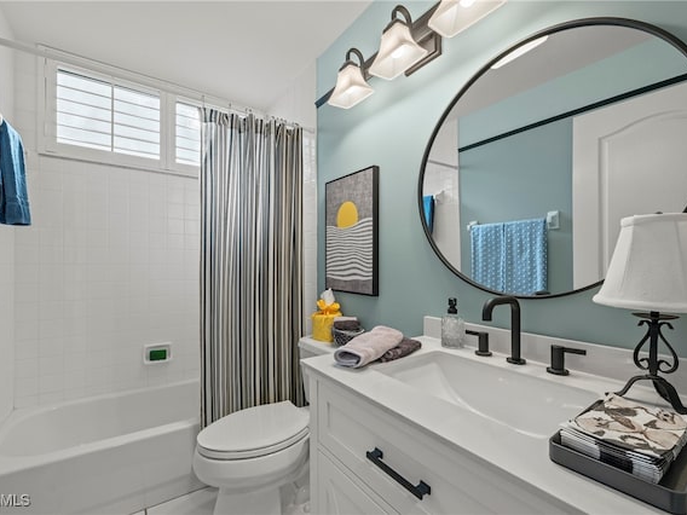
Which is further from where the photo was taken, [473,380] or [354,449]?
[473,380]

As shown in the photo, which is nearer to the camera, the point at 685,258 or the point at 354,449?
the point at 685,258

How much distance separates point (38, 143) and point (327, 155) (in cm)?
170

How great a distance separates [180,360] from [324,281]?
4.08 ft

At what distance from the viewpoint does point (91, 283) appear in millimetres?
1997

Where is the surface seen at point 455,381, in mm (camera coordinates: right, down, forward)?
(357, 398, 1058)

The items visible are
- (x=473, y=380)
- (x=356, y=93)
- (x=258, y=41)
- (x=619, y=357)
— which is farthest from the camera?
(x=258, y=41)

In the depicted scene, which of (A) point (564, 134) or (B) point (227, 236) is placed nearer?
(A) point (564, 134)

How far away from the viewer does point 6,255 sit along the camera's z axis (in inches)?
65.5

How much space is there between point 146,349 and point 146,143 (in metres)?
1.42

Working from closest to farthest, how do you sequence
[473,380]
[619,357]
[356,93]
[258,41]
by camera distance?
[619,357], [473,380], [356,93], [258,41]

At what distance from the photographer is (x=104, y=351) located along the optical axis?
80.0 inches

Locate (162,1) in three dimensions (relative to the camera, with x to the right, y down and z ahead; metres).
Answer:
(-0.88, -1.24, 1.54)

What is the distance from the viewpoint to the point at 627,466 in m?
0.46

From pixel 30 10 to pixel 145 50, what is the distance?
51 centimetres

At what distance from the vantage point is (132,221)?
83.5 inches

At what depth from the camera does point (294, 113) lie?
7.39 ft

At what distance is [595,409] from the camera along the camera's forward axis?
60cm

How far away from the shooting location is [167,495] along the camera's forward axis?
158 centimetres

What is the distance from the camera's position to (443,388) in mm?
1063

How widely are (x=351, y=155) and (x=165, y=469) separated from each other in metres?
1.83

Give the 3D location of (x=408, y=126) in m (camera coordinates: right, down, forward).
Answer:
(0.28, -0.58, 1.44)

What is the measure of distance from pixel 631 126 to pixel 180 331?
2.53 m
